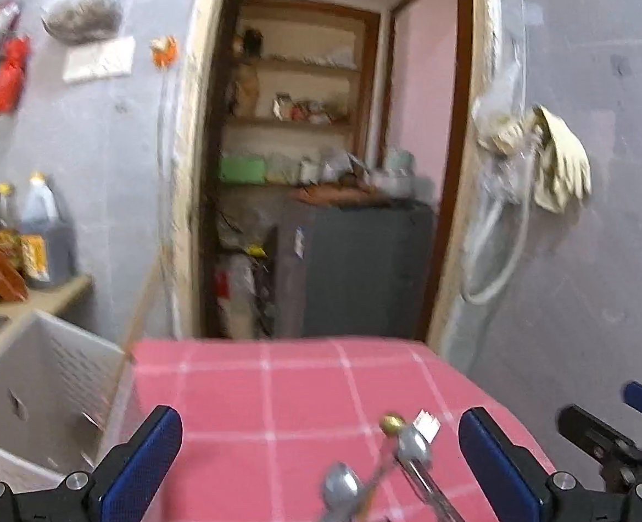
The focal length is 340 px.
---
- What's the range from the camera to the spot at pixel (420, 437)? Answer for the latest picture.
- ~29.3cm.
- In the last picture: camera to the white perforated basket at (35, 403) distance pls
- ~14.5cm.
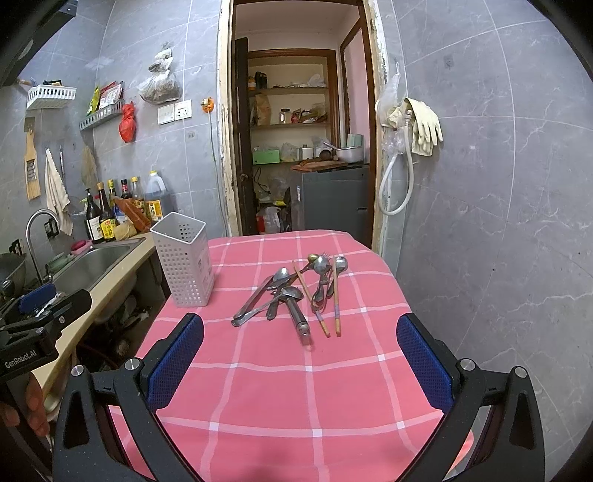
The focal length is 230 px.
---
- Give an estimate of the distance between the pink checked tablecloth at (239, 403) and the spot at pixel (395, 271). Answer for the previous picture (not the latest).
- ~100.6cm.
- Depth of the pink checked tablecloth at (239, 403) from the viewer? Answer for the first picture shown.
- ~34.0cm.
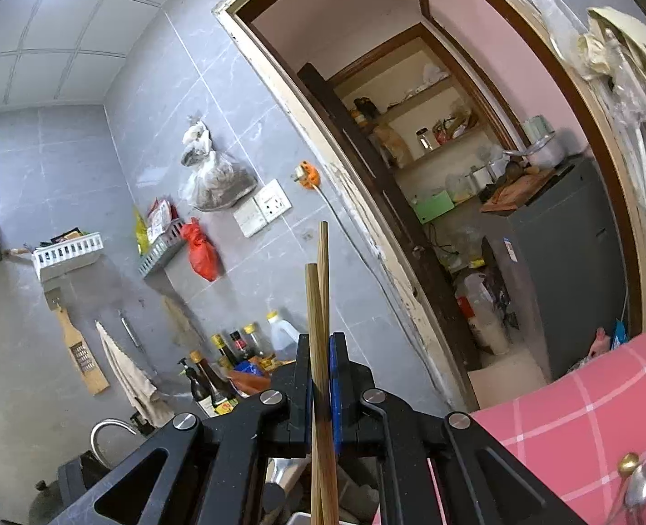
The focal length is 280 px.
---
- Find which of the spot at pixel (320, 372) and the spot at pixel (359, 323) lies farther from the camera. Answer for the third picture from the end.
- The spot at pixel (359, 323).
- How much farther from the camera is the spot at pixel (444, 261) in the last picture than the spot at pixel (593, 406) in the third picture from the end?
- 129.7cm.
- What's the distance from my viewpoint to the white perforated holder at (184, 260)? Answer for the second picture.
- ~36.7cm.
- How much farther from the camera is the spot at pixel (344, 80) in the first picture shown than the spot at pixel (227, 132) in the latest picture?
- 125.2cm.
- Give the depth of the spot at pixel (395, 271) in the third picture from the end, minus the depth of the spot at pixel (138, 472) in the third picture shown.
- 122.4cm.
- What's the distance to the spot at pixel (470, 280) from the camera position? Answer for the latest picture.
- ~147.0cm.
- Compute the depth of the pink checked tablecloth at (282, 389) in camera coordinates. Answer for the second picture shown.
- ~24.3cm.
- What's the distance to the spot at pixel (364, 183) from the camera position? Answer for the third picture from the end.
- ~143.6cm.
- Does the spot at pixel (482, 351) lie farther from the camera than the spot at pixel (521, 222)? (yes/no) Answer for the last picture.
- Yes.
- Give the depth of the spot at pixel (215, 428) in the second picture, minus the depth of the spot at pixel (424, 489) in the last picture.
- 13.8cm.
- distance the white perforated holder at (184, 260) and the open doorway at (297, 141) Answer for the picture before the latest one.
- ~207.6cm.
